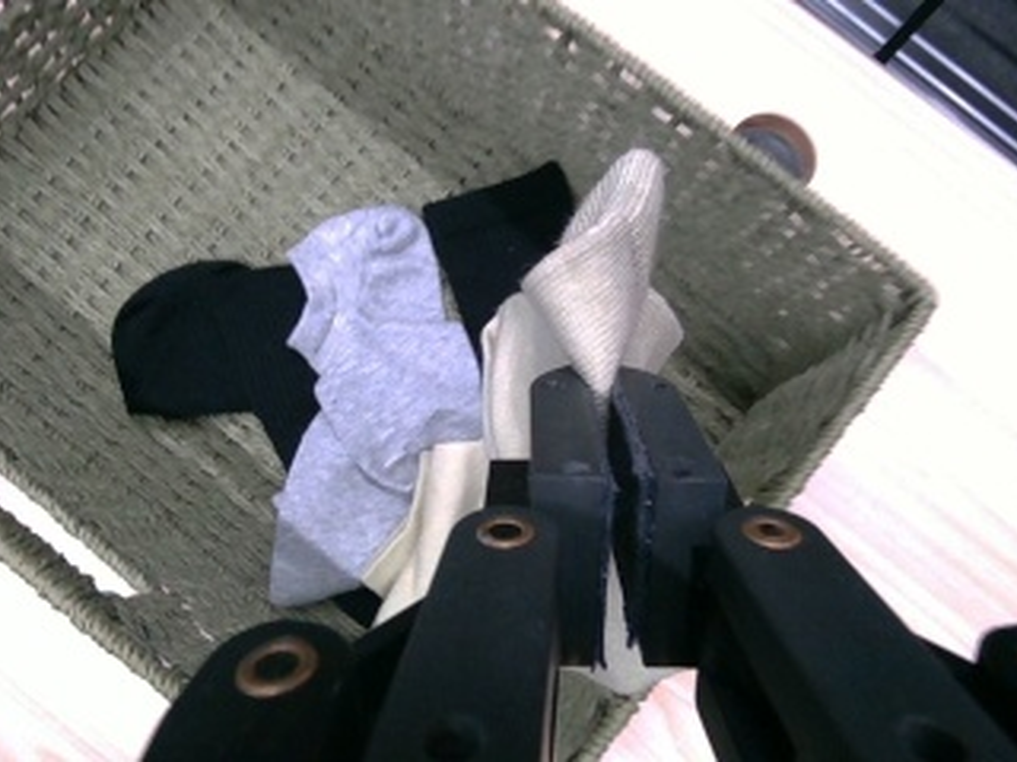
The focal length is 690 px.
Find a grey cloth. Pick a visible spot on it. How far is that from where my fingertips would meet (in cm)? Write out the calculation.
Where the fingertips would meet: at (590, 420), depth ≈ 11.2 cm
Grey cloth: at (389, 357), depth ≈ 31.9 cm
Ahead = object depth − fingertip depth = 31.9 − 11.2 = 20.7 cm
Right of the fingertips ≈ -7.6 cm
Down from the fingertips ≈ -1.7 cm
Distance = √(ahead² + right² + down²) = √(20.7² + (-7.6)² + (-1.7)²) = 22.1 cm
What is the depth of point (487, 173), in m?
0.35
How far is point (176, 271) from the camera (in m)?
0.33
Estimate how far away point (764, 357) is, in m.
0.35
